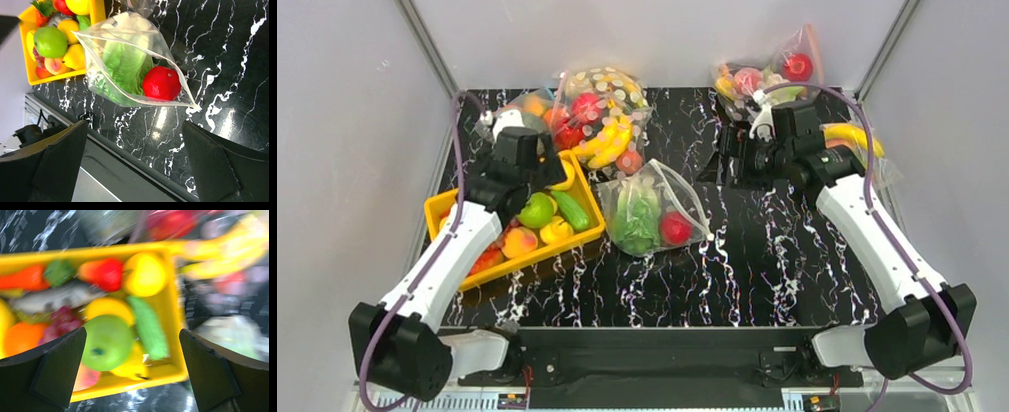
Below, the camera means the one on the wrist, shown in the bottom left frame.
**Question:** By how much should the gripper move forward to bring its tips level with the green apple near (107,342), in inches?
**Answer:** approximately 0.9 in

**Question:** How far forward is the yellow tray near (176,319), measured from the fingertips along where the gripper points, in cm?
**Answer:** approximately 9.6 cm

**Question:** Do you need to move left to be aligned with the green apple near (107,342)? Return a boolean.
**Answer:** true

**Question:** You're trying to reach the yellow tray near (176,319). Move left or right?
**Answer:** right

